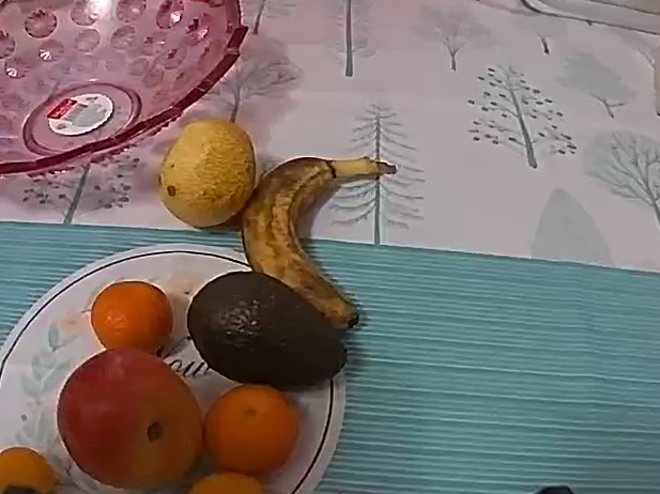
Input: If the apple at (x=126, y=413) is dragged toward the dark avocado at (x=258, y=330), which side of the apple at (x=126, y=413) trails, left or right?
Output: left
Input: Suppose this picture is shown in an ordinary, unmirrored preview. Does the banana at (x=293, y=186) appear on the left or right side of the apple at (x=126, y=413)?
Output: right
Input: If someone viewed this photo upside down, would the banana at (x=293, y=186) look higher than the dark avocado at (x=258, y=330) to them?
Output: no
